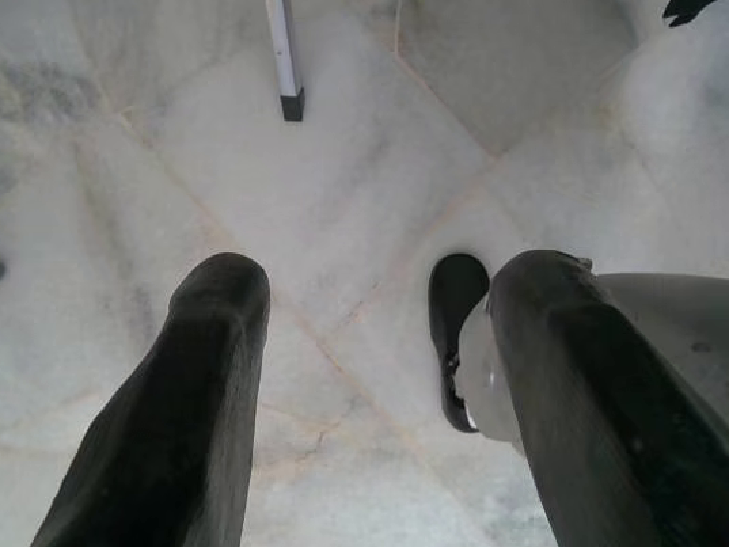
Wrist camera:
is the camera less than 0.3 m away from the point at (59, 299)
Answer yes or no. No
Where along the depth axis is the point at (139, 261), counting from the camera, in metres? 0.643 m
the depth at the point at (103, 31), in metres? 0.632 m
the camera and the point at (444, 475) more than 1.4 m apart? Answer yes or no. No
